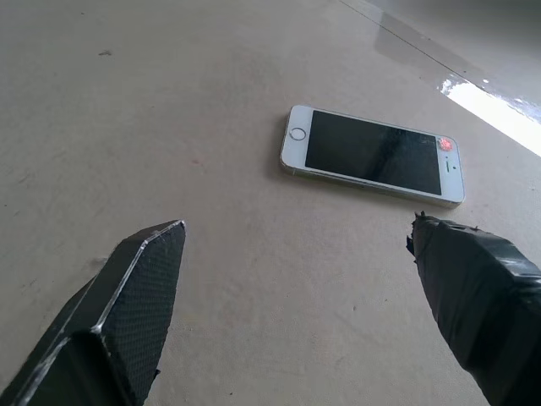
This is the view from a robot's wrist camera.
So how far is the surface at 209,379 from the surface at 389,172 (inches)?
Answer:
Around 6.0 in, point to point.
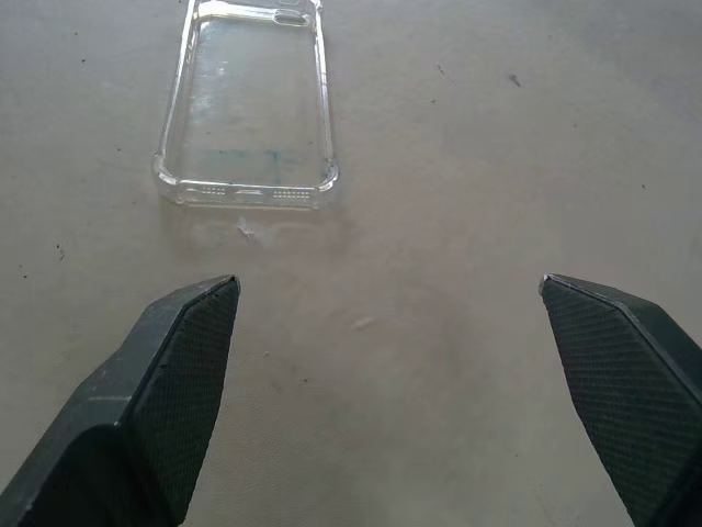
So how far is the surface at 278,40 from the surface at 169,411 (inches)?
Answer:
Around 6.6 in, point to point.
